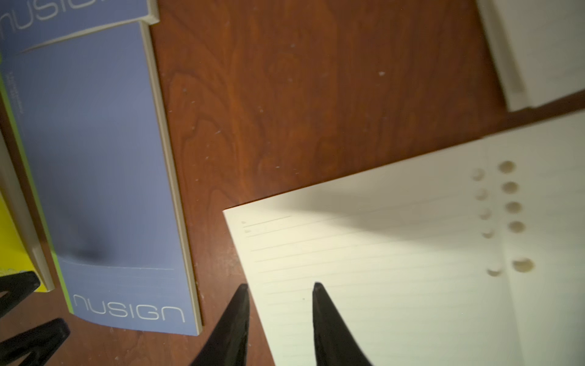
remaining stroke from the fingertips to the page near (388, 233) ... 0.03 m
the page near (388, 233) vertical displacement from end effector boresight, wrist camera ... up by 0.01 m
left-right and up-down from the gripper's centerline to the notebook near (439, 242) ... right by 0.09 m / up by 0.01 m
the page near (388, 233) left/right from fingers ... right by 0.06 m
